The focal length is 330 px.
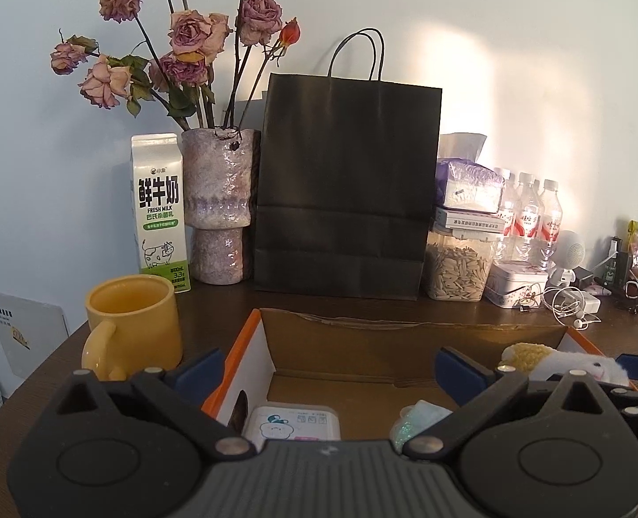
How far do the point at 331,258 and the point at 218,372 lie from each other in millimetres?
367

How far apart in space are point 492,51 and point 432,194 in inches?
13.61

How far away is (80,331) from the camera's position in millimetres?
324

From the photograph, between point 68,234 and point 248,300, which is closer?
point 248,300

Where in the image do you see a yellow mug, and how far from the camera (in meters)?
[133, 318], 0.247 meters

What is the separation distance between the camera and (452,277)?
1.582ft

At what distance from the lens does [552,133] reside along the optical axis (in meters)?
0.513

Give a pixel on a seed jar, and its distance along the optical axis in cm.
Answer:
(458,261), 47.5 cm

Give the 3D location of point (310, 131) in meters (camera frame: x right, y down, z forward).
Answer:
(-0.012, -0.179, 0.441)

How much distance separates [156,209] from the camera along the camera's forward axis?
0.406 m

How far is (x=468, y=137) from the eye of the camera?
0.441 m

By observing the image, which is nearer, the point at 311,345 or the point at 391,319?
the point at 311,345

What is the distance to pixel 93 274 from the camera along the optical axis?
2.013 feet

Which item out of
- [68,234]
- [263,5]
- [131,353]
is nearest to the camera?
[131,353]

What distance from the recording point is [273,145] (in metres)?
0.444

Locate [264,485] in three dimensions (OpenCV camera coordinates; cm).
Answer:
(-1.0, 3.9, 4.6)

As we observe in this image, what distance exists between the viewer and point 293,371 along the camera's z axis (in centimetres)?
29.8

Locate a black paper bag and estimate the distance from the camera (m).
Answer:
(345, 186), 0.457 m

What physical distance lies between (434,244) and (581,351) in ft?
0.921

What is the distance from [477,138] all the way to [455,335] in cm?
30.4

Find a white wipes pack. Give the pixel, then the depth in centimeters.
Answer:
[294,422], 19.2 centimeters

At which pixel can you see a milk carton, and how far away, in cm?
(162,212), 41.3 cm
